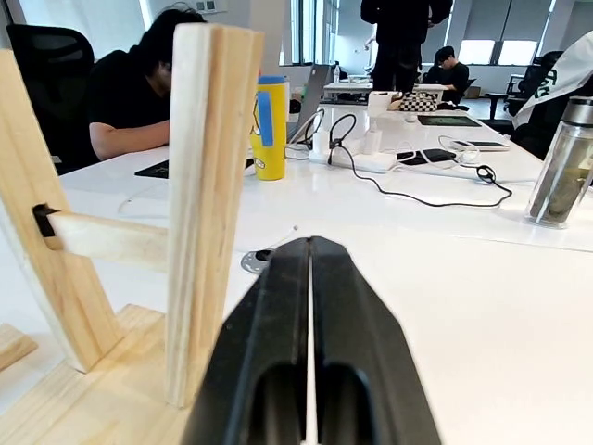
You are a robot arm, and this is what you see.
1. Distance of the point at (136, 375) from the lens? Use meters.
about 0.193 meters
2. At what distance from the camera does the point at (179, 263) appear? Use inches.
about 5.3 inches
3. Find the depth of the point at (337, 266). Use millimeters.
about 75 millimeters
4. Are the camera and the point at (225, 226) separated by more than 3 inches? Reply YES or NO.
YES
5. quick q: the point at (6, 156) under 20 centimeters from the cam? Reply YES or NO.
YES
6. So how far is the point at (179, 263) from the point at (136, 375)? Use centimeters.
about 11.6 centimeters
